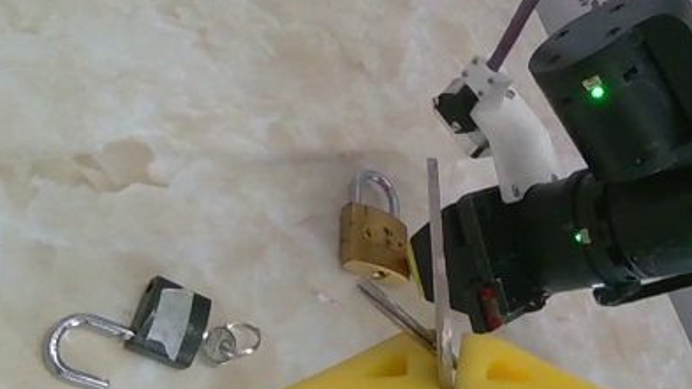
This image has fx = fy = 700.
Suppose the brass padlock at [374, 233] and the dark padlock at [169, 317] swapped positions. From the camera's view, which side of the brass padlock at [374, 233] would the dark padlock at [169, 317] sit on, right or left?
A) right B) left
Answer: A
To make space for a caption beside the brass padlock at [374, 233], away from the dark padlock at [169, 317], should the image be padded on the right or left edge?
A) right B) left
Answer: A
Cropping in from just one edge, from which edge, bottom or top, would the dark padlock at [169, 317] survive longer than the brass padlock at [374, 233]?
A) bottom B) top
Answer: B
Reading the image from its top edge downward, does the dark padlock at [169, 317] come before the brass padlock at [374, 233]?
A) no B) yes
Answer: A
